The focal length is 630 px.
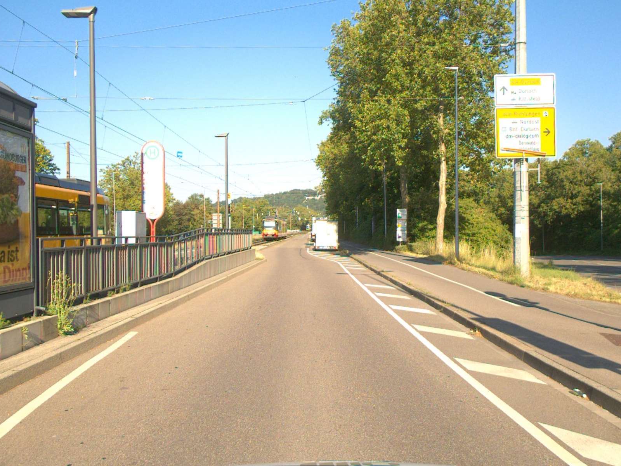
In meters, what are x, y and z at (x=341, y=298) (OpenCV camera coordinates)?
(0.76, 1.52, 15.37)

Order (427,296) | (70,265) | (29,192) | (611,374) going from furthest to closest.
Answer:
(427,296)
(70,265)
(29,192)
(611,374)

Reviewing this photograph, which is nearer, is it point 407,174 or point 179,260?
point 179,260

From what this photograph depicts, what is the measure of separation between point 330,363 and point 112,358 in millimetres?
2660

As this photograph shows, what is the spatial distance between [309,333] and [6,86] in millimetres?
5366

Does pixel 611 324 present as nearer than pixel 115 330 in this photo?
No

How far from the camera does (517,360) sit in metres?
7.95

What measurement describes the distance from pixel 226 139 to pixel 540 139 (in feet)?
39.5

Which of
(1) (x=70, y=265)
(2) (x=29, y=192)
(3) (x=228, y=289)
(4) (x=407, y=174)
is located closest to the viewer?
(2) (x=29, y=192)

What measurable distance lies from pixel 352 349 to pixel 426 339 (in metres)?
1.42

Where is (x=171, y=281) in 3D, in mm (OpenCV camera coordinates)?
(-3167, 1055, 14342)

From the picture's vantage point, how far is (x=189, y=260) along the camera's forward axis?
55.9ft

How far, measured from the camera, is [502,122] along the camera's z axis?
20.8 meters

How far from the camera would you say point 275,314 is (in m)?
12.0

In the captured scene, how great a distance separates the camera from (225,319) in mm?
11202

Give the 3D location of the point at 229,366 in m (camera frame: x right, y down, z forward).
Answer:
(-0.95, 1.48, 7.32)

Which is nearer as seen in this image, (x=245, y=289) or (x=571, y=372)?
(x=571, y=372)

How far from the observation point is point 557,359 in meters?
7.34

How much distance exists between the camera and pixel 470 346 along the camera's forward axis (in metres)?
8.92

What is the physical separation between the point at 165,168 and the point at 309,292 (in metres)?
4.81

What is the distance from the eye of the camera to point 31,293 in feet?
25.5

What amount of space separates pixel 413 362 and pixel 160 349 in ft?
10.9

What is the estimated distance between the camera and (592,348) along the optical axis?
26.9 ft
